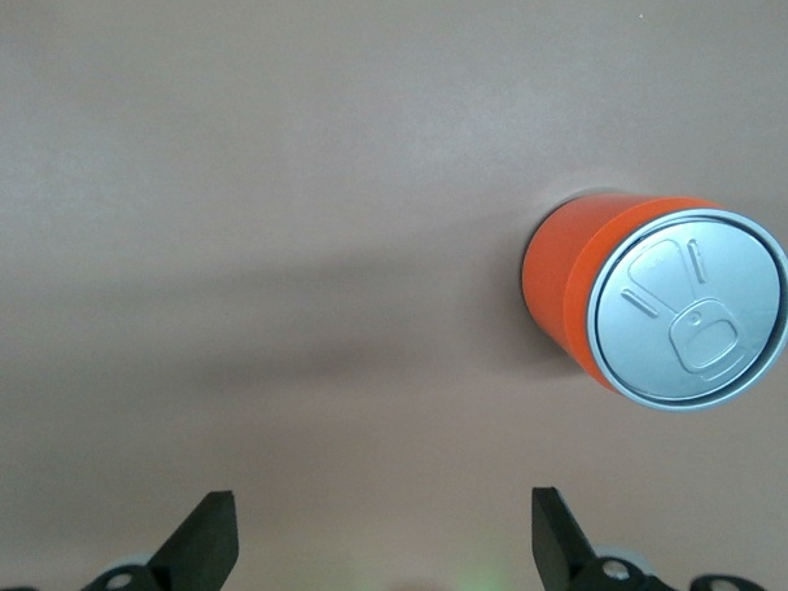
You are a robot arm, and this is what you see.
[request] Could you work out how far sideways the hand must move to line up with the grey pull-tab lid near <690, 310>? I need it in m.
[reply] Right: 0.225 meters
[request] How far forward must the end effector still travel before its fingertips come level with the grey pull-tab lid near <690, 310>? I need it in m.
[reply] 0.229 meters
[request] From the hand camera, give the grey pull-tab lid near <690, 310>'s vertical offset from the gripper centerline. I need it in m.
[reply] Up: 0.035 meters
